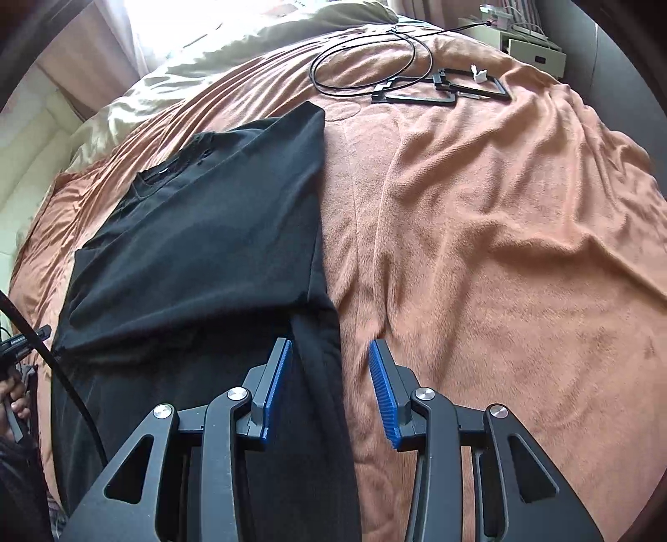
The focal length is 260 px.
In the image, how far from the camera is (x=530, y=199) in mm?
190

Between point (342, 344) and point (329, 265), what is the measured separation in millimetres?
67

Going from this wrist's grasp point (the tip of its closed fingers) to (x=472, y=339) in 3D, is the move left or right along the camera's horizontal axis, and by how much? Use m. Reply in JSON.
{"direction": "right", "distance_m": 0.096}

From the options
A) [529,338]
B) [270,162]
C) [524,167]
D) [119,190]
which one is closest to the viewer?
[529,338]

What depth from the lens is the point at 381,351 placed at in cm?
10.9

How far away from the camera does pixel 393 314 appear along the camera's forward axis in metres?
0.184

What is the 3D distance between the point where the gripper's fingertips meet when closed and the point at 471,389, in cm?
9.9

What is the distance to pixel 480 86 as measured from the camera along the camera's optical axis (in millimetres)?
289

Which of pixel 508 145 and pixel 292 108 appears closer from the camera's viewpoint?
pixel 508 145

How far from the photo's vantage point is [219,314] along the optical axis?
0.670 feet

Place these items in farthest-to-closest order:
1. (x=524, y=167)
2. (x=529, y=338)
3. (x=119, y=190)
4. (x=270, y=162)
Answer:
(x=119, y=190), (x=270, y=162), (x=524, y=167), (x=529, y=338)

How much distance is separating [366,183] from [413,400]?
0.219m

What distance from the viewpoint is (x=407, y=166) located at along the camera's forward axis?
0.235 metres

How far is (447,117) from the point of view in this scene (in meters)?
0.268

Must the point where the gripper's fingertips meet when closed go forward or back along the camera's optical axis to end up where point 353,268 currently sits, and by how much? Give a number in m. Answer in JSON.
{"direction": "forward", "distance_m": 0.082}

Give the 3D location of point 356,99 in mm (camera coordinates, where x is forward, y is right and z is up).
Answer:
(329, 38, 279)

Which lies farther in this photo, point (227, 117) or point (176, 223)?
point (227, 117)

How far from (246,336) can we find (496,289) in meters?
0.197

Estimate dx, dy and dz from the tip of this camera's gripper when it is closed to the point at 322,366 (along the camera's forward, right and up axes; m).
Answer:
(0.046, -0.007, -0.020)

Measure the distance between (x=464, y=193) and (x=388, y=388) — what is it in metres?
0.198

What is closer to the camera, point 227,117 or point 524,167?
point 524,167

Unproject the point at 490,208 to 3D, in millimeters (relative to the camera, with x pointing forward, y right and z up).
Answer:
(196, 139, 66)

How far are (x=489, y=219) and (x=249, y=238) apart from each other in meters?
0.213

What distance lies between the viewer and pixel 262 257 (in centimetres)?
22.3

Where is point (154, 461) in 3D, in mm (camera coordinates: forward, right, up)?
(46, -47, -47)

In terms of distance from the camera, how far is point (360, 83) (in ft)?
1.136

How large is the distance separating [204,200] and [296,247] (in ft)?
0.482
